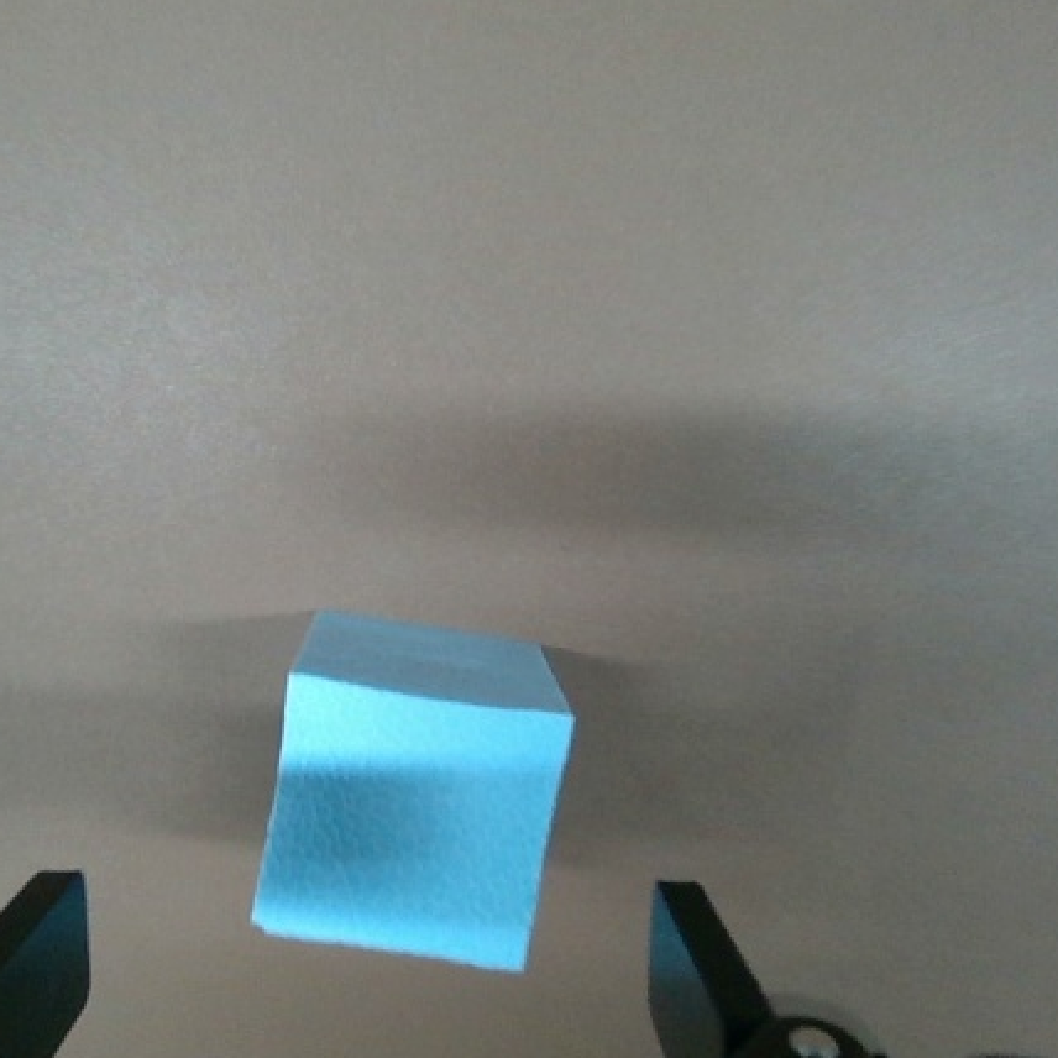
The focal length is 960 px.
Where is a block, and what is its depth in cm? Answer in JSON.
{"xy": [416, 802], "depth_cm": 19.5}
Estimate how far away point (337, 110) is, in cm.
23.5
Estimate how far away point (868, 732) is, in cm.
26.2
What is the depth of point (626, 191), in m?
0.239
